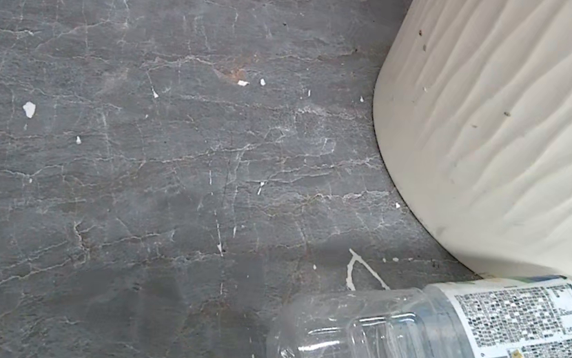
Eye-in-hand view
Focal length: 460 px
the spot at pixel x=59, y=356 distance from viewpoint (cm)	21
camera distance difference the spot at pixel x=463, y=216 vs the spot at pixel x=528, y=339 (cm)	6
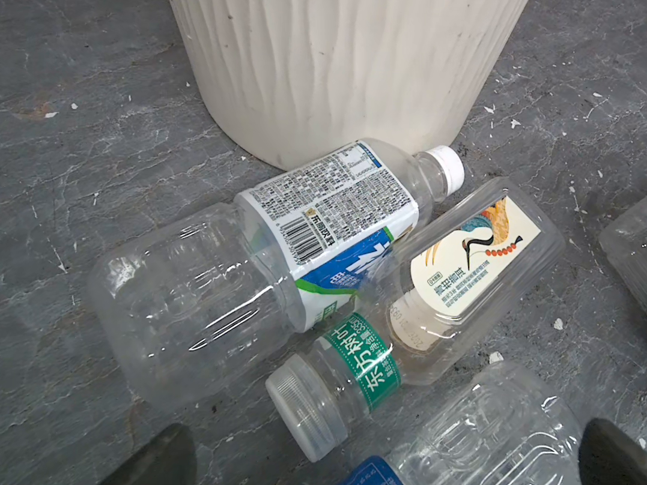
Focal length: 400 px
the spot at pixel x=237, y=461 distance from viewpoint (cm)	20
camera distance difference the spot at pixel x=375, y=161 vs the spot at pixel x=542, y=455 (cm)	6
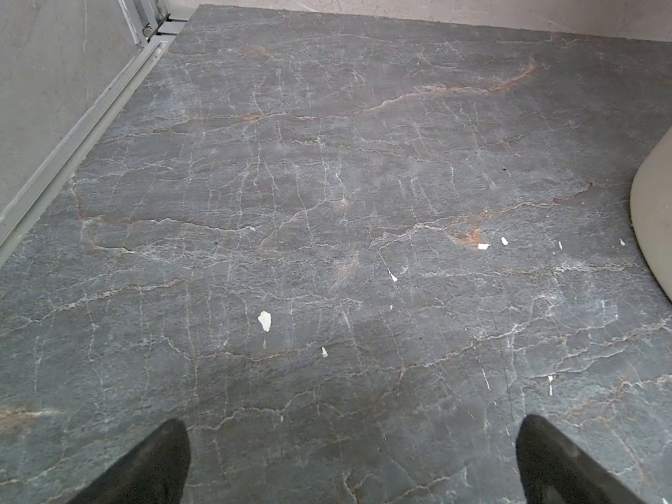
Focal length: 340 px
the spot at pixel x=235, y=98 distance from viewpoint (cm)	27
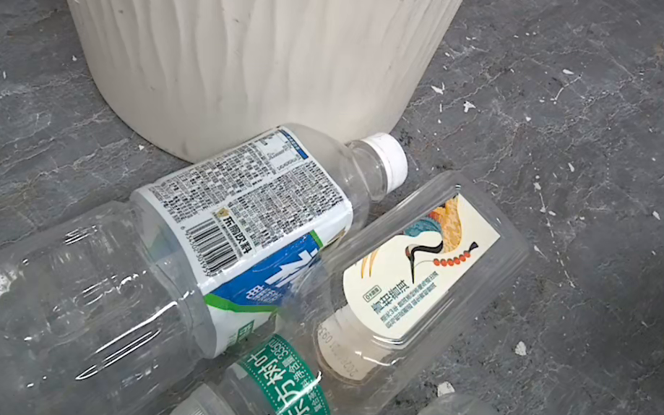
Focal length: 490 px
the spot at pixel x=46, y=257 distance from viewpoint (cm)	16
